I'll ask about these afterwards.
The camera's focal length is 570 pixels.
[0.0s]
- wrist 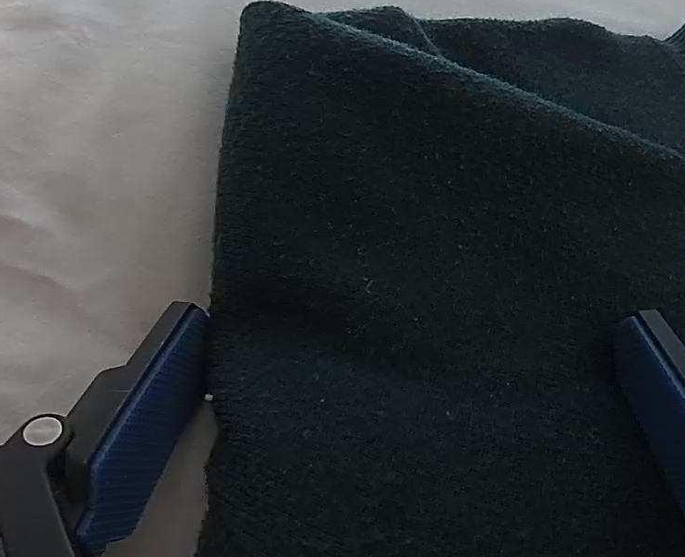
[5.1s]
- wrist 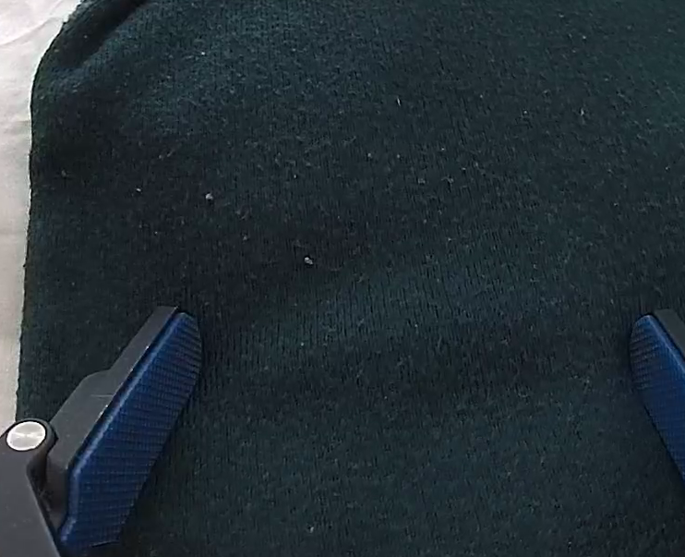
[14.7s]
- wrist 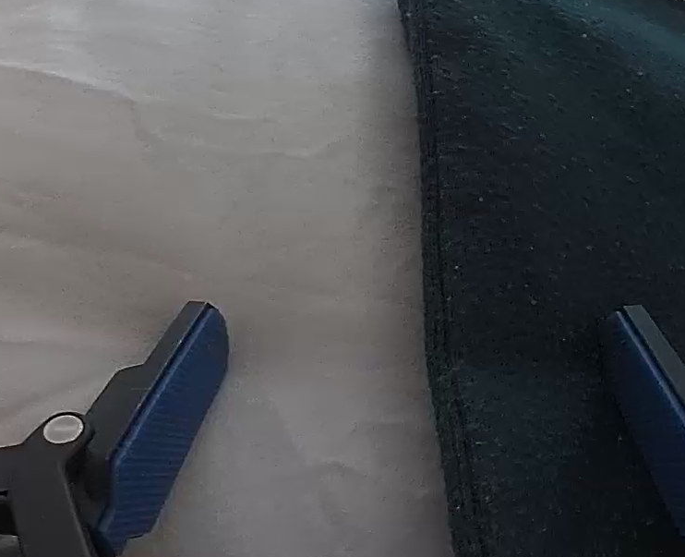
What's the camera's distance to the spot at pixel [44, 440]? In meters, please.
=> Estimated at 0.078m.
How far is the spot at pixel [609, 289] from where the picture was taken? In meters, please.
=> 0.134m.
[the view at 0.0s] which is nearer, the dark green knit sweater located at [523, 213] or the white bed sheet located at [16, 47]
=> That's the dark green knit sweater.
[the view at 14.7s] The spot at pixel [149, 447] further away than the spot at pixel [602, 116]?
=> No
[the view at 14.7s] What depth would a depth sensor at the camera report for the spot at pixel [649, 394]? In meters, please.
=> That's 0.091m.
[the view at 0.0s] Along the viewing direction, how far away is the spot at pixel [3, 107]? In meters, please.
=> Depth: 0.152m.
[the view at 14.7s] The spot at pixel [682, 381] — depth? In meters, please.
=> 0.086m, roughly.
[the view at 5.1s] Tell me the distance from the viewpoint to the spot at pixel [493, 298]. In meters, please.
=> It's roughly 0.110m from the lens.
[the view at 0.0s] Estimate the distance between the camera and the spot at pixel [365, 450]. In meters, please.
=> About 0.098m from the camera.
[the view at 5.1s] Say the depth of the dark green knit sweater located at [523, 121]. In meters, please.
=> The depth is 0.125m.
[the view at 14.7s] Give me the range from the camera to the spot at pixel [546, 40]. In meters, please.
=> It's roughly 0.182m from the lens.
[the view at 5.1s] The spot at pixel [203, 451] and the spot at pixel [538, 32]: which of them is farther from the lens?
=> The spot at pixel [538, 32], it's more distant.
